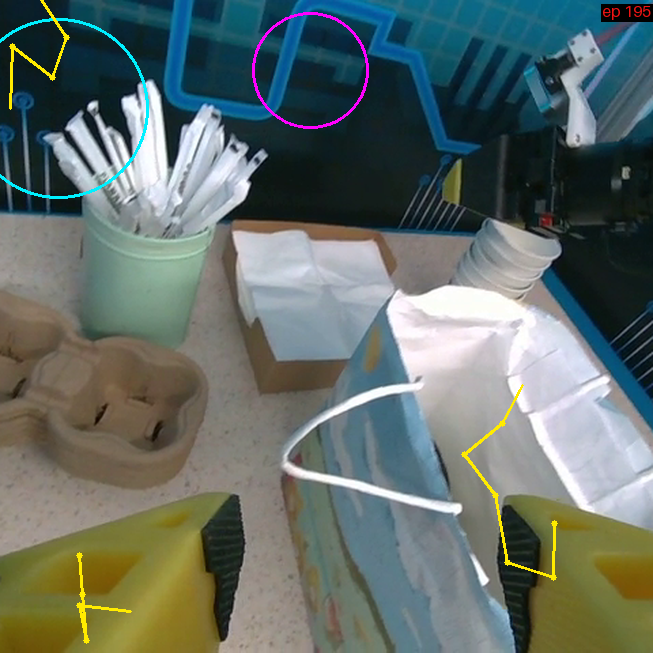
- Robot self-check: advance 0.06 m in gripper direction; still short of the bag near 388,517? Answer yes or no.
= Yes
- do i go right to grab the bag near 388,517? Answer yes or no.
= Yes
